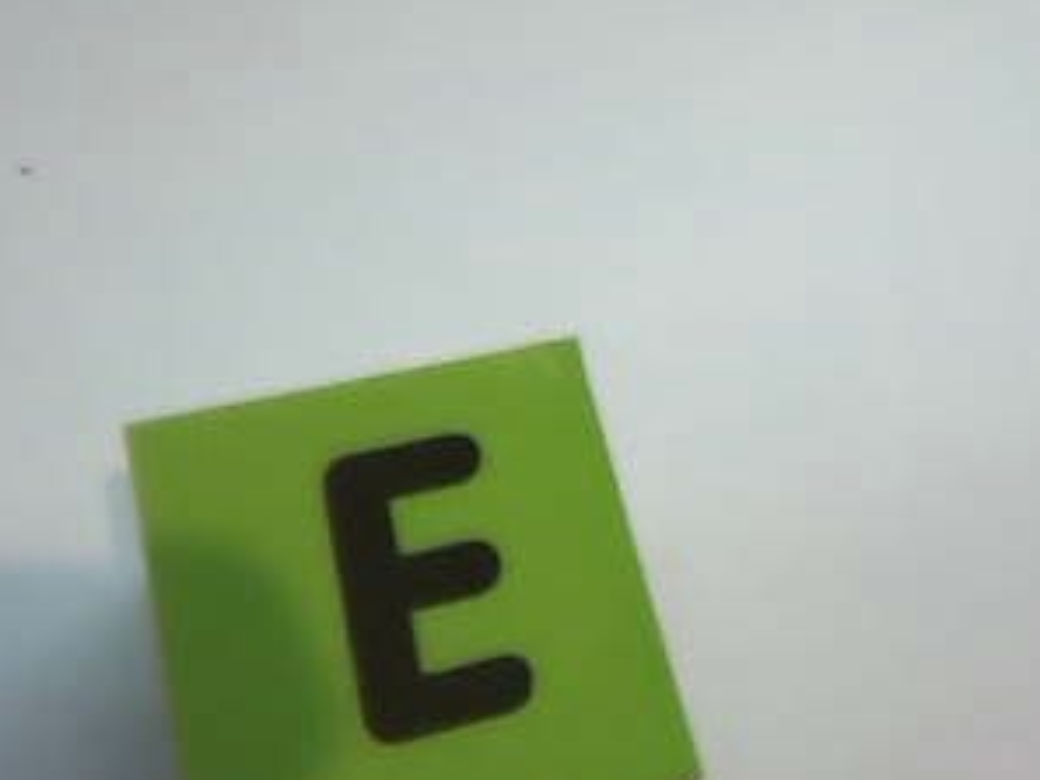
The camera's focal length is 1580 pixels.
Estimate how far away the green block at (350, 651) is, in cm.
15.6
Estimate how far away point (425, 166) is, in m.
0.244
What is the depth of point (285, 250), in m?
0.233
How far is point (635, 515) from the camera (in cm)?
22.6
